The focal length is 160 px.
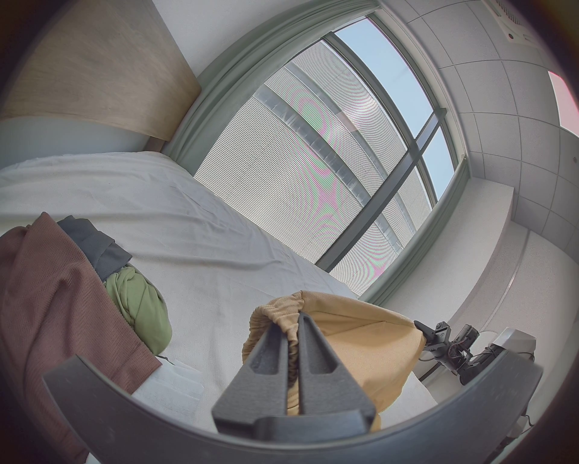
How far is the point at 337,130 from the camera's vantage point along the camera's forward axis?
1091mm

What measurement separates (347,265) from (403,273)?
2.804ft

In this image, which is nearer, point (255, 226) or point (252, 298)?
point (252, 298)

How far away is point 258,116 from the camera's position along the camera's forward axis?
911 millimetres

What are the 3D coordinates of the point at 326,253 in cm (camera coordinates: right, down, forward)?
(36.3, 21.4, 151.4)

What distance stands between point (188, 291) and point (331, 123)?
4.449 ft

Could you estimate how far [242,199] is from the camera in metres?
1.092

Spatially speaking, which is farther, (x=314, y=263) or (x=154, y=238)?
(x=314, y=263)

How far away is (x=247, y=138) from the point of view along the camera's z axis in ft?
3.110

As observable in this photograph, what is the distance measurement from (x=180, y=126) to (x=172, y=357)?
1.114 metres

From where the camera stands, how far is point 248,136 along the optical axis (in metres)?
0.945

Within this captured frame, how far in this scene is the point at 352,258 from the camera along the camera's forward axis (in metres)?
1.519

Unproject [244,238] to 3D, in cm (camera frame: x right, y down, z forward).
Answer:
(-21.2, 3.1, 71.4)

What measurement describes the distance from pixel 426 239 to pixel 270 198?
6.407 ft

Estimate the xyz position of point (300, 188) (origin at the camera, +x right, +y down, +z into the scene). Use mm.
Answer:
(80, -338, 1194)

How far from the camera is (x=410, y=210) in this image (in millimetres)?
1534

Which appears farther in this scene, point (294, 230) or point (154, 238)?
point (294, 230)

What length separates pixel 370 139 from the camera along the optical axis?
1.192 metres

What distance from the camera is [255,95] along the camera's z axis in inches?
33.49

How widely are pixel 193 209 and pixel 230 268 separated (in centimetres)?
30.6

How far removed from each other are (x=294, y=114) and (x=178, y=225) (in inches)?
41.82

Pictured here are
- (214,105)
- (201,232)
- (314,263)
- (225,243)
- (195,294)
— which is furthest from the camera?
(314,263)

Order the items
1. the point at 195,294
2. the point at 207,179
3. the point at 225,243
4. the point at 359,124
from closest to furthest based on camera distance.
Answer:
the point at 195,294
the point at 225,243
the point at 207,179
the point at 359,124
